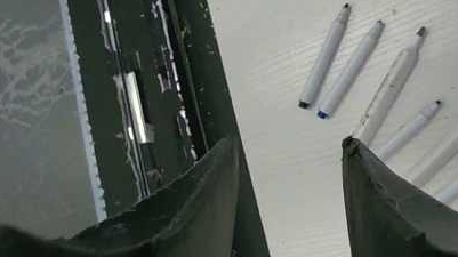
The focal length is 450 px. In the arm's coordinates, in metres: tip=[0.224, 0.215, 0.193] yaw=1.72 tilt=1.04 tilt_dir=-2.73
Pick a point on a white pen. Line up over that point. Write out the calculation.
White pen: pixel (368, 43)
Going straight down, the gripper lands at: (396, 140)
Gap right in the image ≈ -0.019 m
Gap up in the image ≈ 0.072 m
Image right, in the arm's axes = (cos(yaw), sin(yaw)) = (cos(1.72), sin(1.72)) = (-0.149, 0.989)
Image up, in the arm's axes = (-sin(yaw), cos(yaw)) = (-0.989, -0.149)
Move = gap right × image right + gap up × image up = -0.019 × (-0.149, 0.989) + 0.072 × (-0.989, -0.149) = (-0.068, -0.030) m
Target = tip + move = (0.224, 0.215) + (-0.068, -0.030) = (0.156, 0.185) m
Length of the move = √((-0.068)² + (-0.030)²) = 0.074 m
Lined up before the move (within 0.02 m)? 0.074 ≥ 0.02, so no
